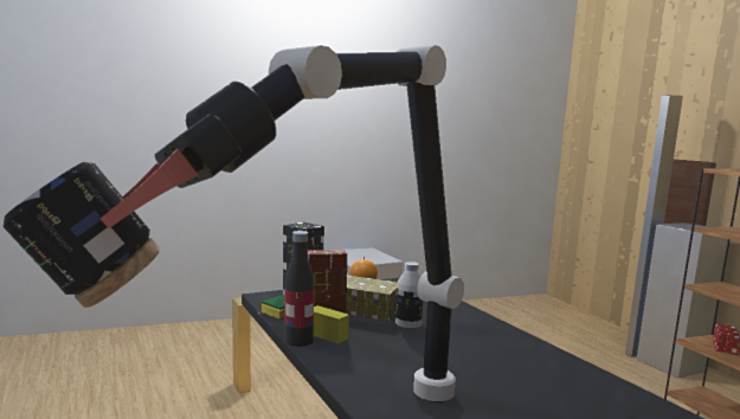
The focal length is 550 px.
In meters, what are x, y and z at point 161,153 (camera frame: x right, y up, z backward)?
(-0.201, 0.054, -0.523)

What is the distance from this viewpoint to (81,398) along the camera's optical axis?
8.155 feet

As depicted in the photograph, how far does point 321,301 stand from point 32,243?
0.832 m

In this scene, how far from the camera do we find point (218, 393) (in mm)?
2610

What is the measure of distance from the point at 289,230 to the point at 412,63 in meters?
0.723

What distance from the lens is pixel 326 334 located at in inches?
45.00

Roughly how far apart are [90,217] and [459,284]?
1.995 feet

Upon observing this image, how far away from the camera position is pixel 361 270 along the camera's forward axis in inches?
59.40

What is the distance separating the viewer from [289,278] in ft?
3.565

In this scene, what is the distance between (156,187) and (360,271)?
109.3 cm

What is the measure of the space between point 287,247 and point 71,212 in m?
0.963

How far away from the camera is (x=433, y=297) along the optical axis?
887mm

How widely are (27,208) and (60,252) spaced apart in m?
0.041

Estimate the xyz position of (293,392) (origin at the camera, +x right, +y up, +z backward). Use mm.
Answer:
(-380, -906, -2666)

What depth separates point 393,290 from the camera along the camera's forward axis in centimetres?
129.1

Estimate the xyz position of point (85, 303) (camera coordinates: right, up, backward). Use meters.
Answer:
(-0.237, -0.078, -0.441)

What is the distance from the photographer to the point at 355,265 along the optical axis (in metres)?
1.522

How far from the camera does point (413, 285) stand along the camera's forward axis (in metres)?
1.222
